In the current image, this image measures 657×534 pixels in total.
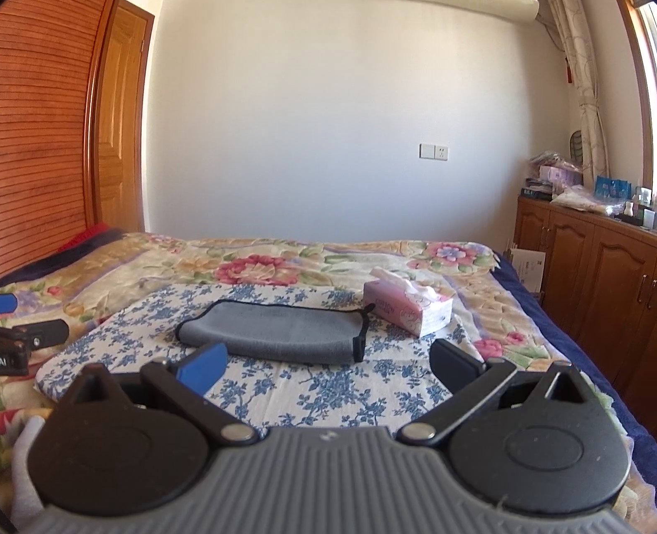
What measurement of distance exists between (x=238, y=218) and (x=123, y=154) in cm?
89.8

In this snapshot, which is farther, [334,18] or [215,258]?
[334,18]

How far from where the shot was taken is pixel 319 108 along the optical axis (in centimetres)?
156.8

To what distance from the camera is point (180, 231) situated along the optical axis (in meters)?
1.89

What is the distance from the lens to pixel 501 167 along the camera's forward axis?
153.7 centimetres

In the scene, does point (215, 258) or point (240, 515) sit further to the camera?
point (215, 258)

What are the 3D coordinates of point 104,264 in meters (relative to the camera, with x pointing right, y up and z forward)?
(-0.659, 0.010, 0.734)

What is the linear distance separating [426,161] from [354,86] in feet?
1.92

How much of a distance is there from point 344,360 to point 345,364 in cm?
2.2

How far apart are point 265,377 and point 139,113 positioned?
2046 mm

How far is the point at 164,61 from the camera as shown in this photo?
151.9cm

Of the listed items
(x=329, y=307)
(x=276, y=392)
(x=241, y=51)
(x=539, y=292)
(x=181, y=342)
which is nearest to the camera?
(x=276, y=392)

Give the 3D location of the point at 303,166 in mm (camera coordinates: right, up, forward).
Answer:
(-140, 571, 1679)

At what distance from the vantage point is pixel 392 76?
1.46 meters

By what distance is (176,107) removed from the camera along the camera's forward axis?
1624 millimetres

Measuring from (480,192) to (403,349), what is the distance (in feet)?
4.91

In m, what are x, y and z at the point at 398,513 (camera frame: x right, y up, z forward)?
(0.011, -0.038, 0.035)

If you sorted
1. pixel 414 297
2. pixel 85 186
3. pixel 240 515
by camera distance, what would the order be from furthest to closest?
pixel 85 186 > pixel 414 297 > pixel 240 515

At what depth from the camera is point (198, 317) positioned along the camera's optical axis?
19.36 inches

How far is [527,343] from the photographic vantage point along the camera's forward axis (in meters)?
0.48

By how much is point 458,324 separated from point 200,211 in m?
1.75

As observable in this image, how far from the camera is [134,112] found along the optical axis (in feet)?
5.07
